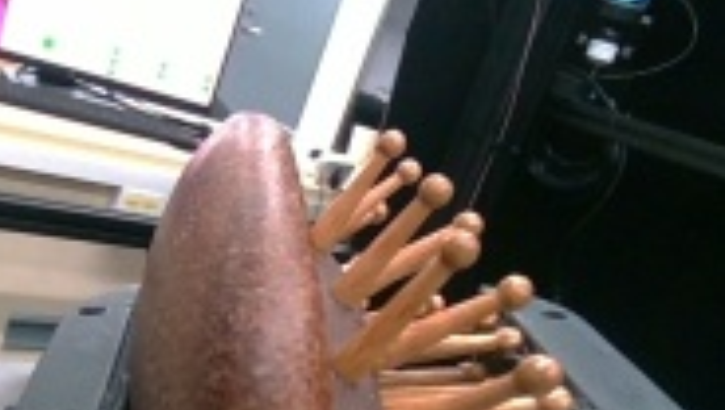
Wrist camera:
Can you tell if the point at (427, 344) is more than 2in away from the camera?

yes

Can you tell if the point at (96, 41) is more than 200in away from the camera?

no

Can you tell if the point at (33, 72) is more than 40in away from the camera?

yes

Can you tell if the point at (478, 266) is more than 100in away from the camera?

no

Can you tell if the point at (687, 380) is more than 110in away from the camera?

no

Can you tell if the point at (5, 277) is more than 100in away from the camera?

no

